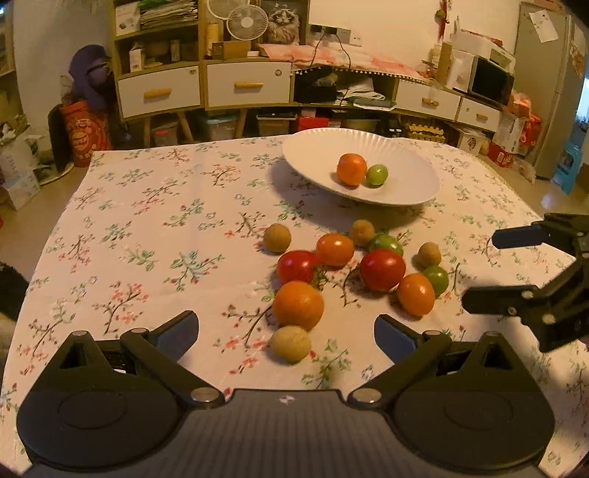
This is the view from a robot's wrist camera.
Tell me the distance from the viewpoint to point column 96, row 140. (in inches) About 39.5 inches.
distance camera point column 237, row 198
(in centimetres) About 31.6 centimetres from the camera.
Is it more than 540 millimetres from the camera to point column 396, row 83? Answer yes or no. Yes.
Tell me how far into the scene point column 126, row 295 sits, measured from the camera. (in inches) Around 8.0 inches.
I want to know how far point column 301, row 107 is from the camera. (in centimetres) I'd say 120.7 centimetres.
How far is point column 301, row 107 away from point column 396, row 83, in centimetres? I get 50.3 centimetres.
